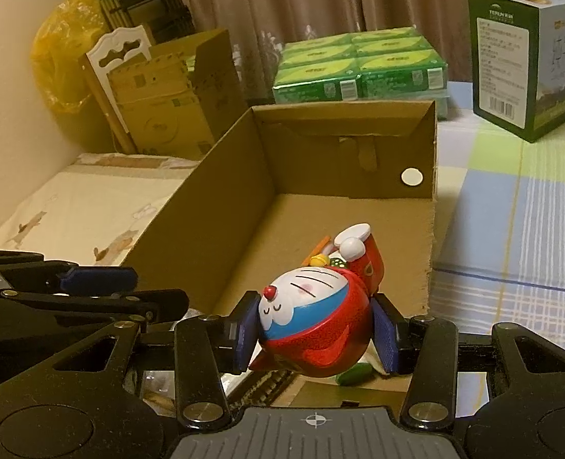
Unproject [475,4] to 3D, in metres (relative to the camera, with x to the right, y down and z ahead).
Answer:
(0.264, -0.313, 0.417)

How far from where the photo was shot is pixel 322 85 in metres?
0.531

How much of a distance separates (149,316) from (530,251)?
35.5 centimetres

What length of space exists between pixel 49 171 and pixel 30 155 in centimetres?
12.5

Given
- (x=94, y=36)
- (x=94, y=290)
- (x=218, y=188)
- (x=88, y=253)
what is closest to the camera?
(x=94, y=290)

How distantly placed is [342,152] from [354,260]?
0.993ft

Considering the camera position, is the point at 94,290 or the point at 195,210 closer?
the point at 94,290

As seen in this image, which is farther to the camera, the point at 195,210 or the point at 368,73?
the point at 368,73

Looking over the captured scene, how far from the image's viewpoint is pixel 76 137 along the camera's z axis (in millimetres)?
1512

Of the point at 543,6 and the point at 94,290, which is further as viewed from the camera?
the point at 543,6

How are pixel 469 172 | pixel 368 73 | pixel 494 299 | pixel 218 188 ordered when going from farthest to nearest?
pixel 368 73 > pixel 469 172 > pixel 218 188 > pixel 494 299

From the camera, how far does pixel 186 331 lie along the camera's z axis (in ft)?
0.296

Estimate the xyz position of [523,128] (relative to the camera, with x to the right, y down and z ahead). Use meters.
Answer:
(0.342, -0.142, 0.456)

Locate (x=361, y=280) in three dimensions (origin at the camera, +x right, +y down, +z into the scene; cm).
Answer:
(2.8, 1.8, 13.3)

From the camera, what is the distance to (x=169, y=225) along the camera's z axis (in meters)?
0.319

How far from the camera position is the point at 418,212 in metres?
0.416

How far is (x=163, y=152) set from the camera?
1.347m

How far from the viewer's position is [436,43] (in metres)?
1.318

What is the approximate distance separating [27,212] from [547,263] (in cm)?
165.7

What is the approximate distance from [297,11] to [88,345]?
67.23 inches

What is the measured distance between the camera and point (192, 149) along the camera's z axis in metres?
1.285

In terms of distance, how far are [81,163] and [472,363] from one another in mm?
1716

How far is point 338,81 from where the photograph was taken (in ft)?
1.721
